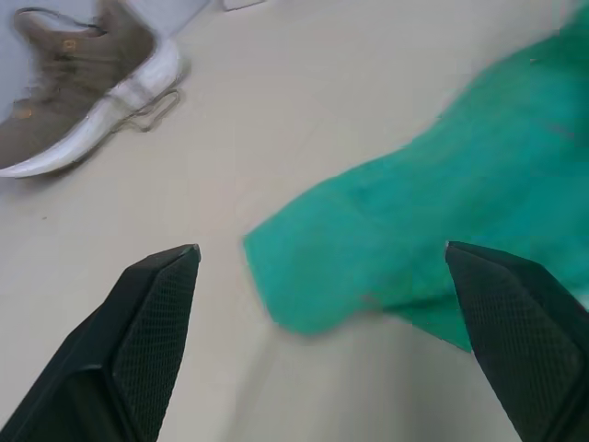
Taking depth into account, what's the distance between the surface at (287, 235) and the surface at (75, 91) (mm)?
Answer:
Somewhere around 335 mm.
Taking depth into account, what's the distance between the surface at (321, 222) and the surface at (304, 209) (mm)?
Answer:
Somewhere around 18 mm.
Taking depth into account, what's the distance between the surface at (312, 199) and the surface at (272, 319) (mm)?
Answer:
Somewhere around 80 mm.
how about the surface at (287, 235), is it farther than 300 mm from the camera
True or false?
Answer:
false
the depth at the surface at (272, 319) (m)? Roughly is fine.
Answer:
Its depth is about 0.19 m.
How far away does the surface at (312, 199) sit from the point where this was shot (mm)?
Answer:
Close to 230 mm.
